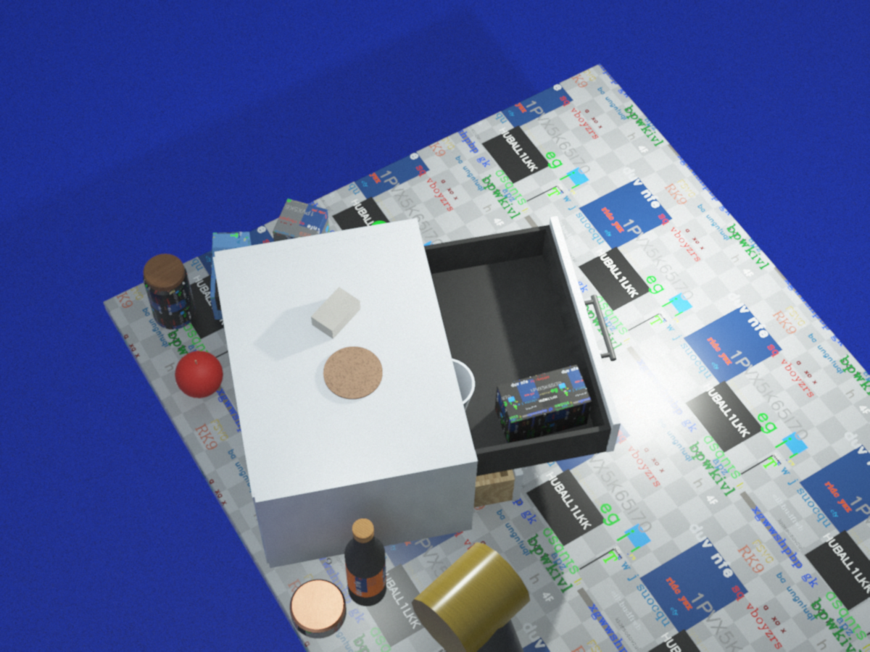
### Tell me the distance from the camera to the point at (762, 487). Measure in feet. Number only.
8.0

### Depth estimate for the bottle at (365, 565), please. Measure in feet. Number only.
7.2

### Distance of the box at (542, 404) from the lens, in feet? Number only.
7.4

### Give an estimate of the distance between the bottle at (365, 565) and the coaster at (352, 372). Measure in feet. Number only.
0.9

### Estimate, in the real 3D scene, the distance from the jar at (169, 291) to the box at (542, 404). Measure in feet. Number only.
2.1

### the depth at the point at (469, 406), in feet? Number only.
7.7

